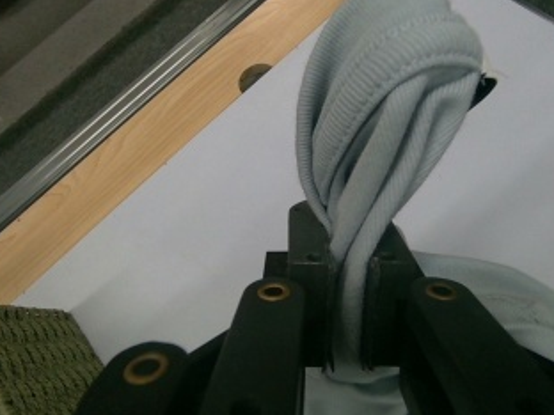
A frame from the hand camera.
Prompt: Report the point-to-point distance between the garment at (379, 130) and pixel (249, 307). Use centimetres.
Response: 4.3

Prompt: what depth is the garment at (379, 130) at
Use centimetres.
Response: 7.7

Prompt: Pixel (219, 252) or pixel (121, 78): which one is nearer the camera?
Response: pixel (219, 252)

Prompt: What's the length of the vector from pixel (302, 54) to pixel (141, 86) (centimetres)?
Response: 93.2

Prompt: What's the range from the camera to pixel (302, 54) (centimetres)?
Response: 43.4

